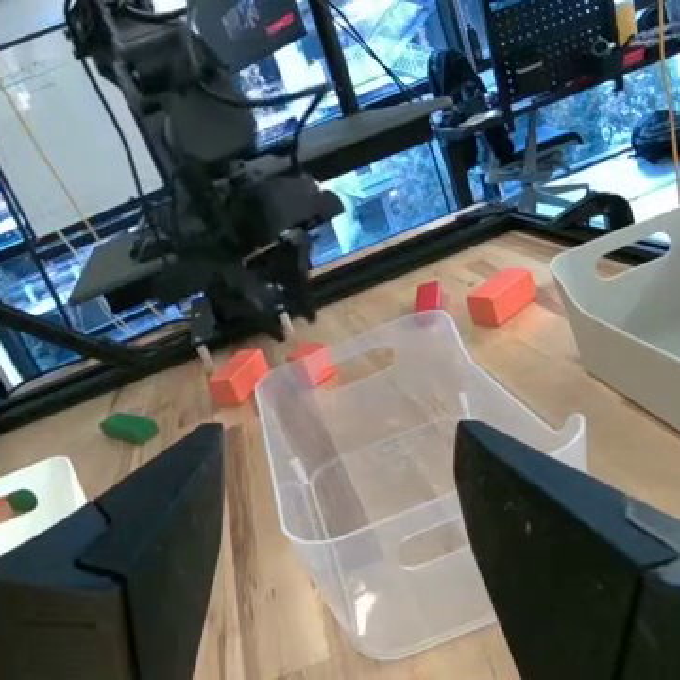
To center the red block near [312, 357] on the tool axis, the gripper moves 0.006 m right and 0.107 m down.
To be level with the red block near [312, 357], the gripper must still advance 0.306 m.
